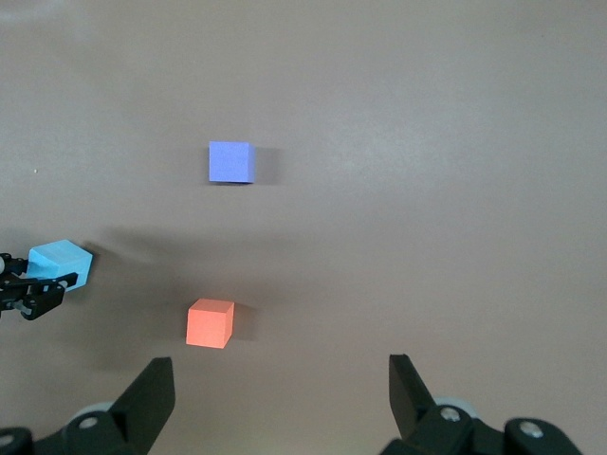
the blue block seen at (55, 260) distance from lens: 54.9 cm.
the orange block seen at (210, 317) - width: 6.9 cm.
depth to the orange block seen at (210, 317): 58.5 cm.
